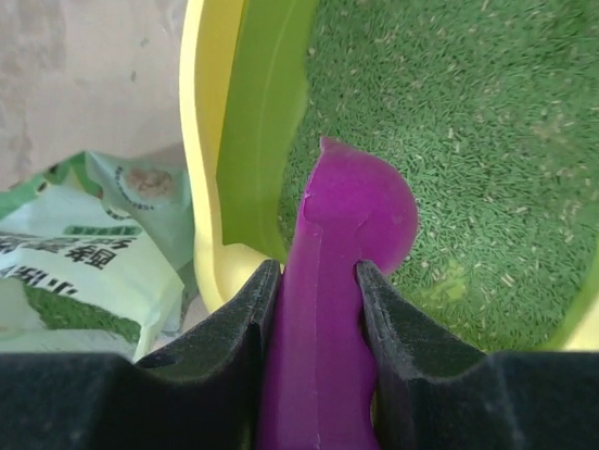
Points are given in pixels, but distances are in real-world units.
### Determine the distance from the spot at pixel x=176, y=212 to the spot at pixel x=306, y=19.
approx. 0.179 m

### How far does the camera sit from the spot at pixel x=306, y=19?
approx. 0.343 m

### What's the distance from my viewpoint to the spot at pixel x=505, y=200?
approx. 0.315 m

